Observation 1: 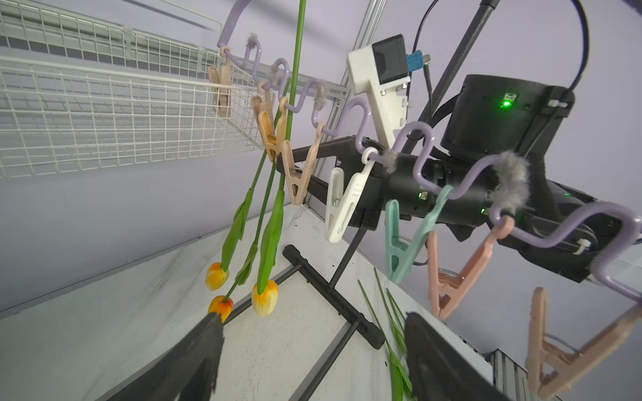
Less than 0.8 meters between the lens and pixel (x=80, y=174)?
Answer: Yep.
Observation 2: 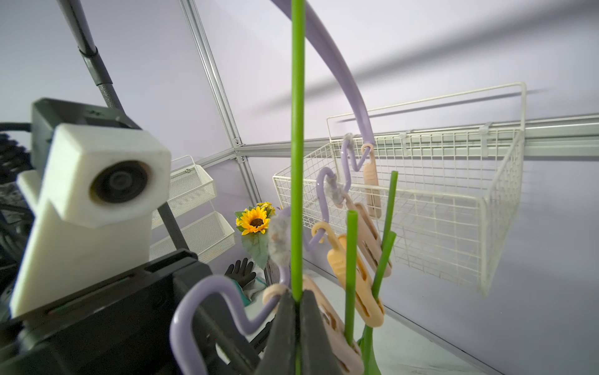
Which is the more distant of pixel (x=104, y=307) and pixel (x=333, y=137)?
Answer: Pixel (x=333, y=137) is deeper.
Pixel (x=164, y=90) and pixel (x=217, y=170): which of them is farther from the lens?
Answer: Pixel (x=217, y=170).
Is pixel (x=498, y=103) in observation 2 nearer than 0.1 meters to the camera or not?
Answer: Nope.
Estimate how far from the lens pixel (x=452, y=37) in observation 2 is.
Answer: Somewhere near 0.245 meters.
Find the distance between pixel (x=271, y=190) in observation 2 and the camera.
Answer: It's roughly 0.757 meters from the lens.
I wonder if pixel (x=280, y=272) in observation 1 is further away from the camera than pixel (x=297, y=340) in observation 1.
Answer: Yep.
